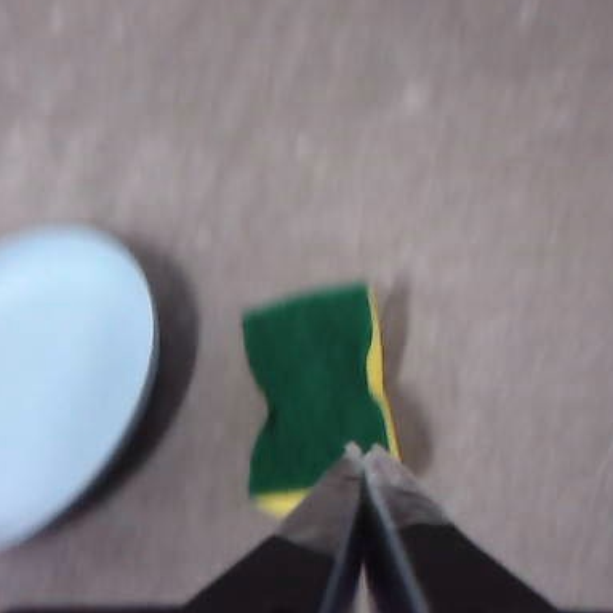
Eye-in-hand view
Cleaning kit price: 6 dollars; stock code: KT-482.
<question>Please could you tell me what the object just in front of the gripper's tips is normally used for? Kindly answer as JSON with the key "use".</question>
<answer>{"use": "scrubbing and washing dishes"}</answer>
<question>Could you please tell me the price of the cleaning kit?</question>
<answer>6 dollars</answer>
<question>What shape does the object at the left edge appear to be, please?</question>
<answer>Rounded, like an oval</answer>
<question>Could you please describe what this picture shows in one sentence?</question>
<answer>A gripper points towards a green and yellow sponge on a greyish-brown surface, with part of a light blue, plate-like object on the left.</answer>
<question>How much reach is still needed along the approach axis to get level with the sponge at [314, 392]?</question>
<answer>7.0 inches</answer>
